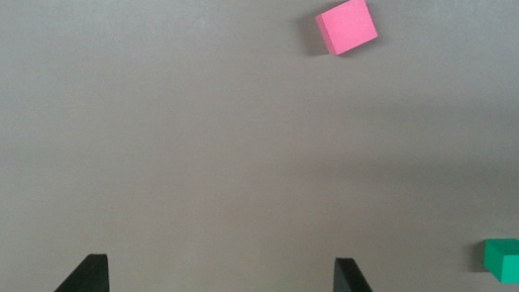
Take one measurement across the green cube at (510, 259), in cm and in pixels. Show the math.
True size ≈ 7.0 cm
Endpoints: (510, 239), (510, 282)
Apparent size = 282 - 239 = 43 px
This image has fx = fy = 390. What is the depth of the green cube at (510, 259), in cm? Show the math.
Distance = focal length · true size / apparent size = 390 · 7.0 / 43 = 63.5 cm
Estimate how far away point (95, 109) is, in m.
0.62
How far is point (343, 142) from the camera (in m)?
0.61
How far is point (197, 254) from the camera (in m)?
0.67
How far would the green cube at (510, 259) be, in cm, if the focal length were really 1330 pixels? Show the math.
Distance = focal length · true size / apparent size = 1330 · 7.0 / 43 = 216.5 cm
